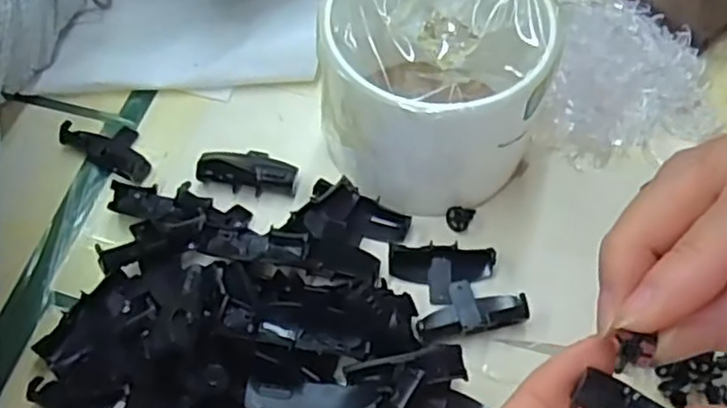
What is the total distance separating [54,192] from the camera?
0.298m

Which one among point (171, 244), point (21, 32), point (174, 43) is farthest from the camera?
point (174, 43)

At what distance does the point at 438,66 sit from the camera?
245mm

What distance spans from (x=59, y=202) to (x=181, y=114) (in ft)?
0.213

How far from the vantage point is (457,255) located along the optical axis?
278 millimetres

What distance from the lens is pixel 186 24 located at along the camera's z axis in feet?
1.072

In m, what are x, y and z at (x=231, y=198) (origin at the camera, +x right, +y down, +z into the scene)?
(-0.055, -0.002, 0.294)

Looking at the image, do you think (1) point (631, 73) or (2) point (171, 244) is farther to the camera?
(1) point (631, 73)

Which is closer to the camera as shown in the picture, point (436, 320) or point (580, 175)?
point (436, 320)

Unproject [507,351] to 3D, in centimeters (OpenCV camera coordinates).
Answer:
(5.4, 5.6, 26.4)

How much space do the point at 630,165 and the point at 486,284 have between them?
0.088 m

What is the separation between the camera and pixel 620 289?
0.575 feet

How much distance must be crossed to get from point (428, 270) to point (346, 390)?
75 millimetres

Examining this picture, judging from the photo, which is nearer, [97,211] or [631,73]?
[97,211]

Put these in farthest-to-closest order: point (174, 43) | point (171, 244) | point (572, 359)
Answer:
1. point (174, 43)
2. point (171, 244)
3. point (572, 359)

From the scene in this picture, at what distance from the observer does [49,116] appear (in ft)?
1.034

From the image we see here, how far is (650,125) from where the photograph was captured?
0.312 m

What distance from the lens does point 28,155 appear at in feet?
1.007

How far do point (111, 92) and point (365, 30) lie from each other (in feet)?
0.453

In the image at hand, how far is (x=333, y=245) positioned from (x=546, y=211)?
9.2 centimetres

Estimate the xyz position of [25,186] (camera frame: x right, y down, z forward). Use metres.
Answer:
(-0.145, -0.008, 0.300)

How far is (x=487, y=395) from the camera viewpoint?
0.846 feet

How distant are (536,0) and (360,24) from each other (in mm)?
65
